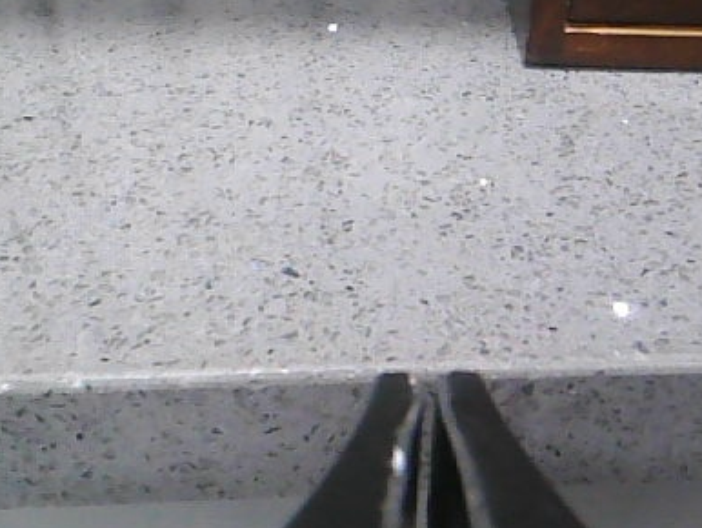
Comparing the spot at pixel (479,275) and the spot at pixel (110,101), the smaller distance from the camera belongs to the spot at pixel (479,275).
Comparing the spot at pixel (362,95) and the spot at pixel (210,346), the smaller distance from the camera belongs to the spot at pixel (210,346).
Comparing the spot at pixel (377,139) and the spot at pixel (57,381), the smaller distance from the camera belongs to the spot at pixel (57,381).
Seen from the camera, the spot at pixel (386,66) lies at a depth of 28.8 cm.
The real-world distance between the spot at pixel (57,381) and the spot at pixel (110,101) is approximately 11.1 cm.
